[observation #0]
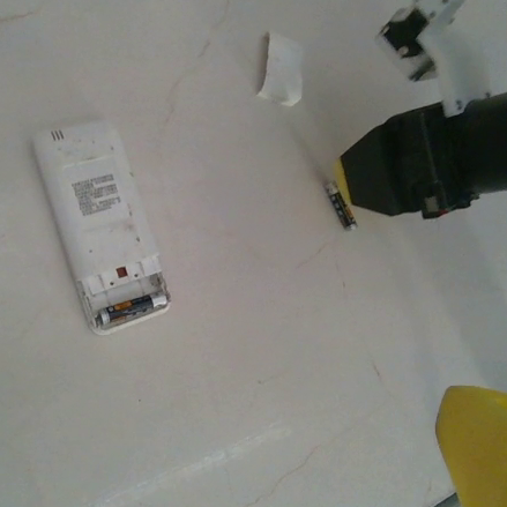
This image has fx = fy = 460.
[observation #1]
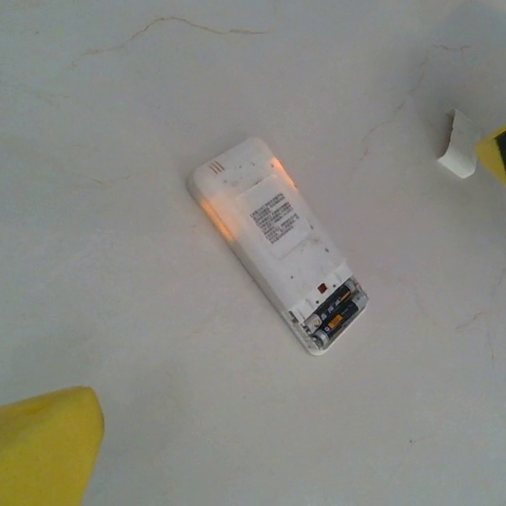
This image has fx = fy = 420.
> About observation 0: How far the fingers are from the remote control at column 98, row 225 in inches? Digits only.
7.7
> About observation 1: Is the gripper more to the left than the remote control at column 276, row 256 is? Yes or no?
No.
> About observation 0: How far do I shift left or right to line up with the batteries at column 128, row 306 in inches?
left: 1.9
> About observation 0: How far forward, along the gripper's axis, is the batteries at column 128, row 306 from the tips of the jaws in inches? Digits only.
6.5
